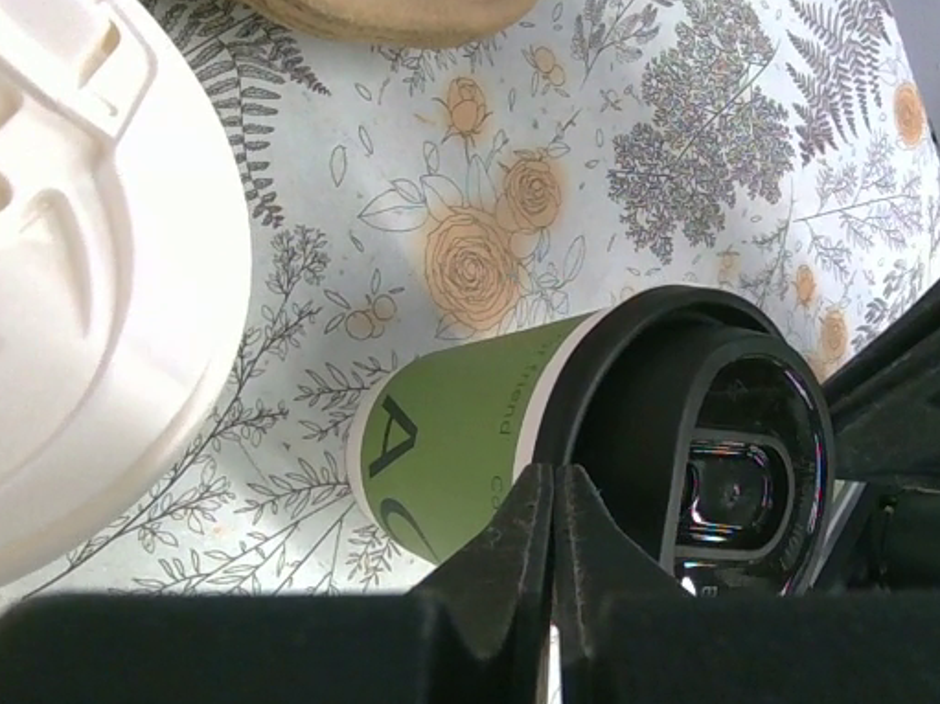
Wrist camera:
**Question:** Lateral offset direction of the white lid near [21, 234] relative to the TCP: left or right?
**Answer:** Left

